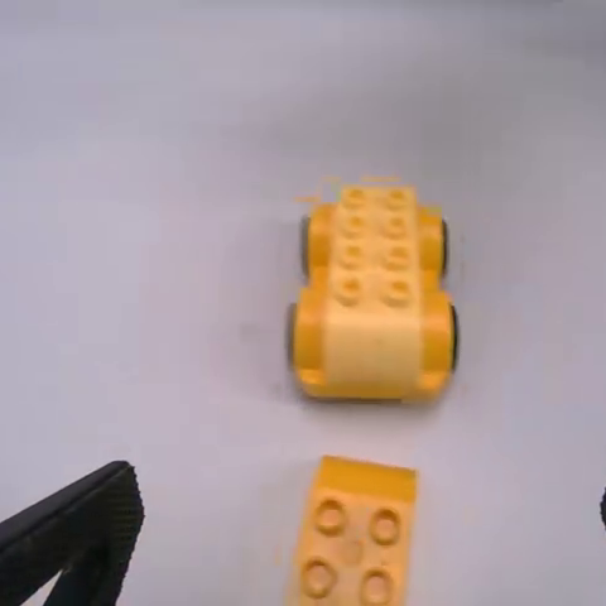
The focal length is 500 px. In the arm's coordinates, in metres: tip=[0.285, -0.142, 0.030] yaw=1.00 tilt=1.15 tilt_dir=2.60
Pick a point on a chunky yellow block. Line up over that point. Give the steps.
Chunky yellow block: at (359, 511)
Spot straight below the gripper: (384, 551)
Offset right in the picture ≈ -0.008 m
Offset up in the picture ≈ 0.010 m
Picture right, in the arm's axes = (cos(yaw), sin(yaw)) = (cos(1.00), sin(1.00)) = (0.540, 0.841)
Picture up, in the arm's axes = (-sin(yaw), cos(yaw)) = (-0.841, 0.540)
Move = offset right × picture right + offset up × picture up = -0.008 × (0.540, 0.841) + 0.010 × (-0.841, 0.540) = (-0.013, -0.001) m
New position = tip + move = (0.285, -0.142) + (-0.013, -0.001) = (0.272, -0.143) m
Distance to move = √((-0.013)² + (-0.001)²) = 0.013 m
Lined up already (within 0.02 m)? 0.013 < 0.02, so yes
